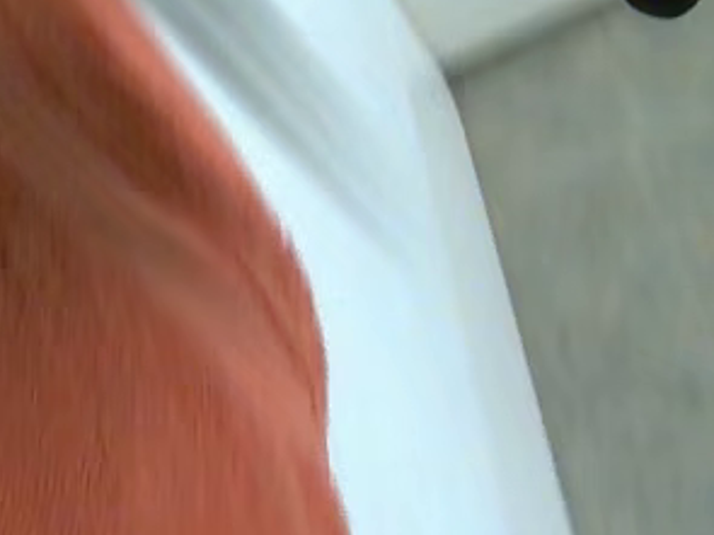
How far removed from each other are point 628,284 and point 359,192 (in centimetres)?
29.9

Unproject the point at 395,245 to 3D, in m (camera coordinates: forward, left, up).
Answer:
(0.528, -0.020, 0.012)

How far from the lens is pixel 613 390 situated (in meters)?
0.689

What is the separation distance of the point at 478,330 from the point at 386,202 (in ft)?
0.426

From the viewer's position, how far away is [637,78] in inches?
31.65

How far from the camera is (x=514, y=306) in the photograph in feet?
2.479

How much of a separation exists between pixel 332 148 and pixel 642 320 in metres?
0.318

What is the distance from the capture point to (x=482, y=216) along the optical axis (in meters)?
0.787

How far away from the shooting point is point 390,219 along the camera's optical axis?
0.536 metres

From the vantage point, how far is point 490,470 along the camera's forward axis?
53.5 centimetres

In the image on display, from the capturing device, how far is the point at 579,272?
744 millimetres

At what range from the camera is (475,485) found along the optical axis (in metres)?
0.500

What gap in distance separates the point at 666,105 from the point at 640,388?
0.771 ft

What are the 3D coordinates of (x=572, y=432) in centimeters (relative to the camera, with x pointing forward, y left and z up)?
(68.8, -14.8, -11.5)

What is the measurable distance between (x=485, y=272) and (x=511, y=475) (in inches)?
7.27

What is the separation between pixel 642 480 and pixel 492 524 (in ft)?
0.628

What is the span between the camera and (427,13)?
2.720 feet

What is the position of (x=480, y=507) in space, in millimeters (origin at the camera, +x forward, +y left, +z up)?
(490, -61, -121)
